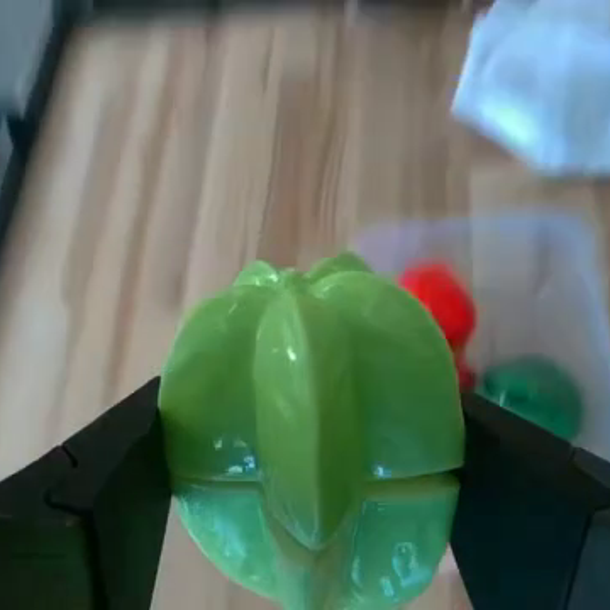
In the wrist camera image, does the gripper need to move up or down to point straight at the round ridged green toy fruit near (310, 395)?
Up.

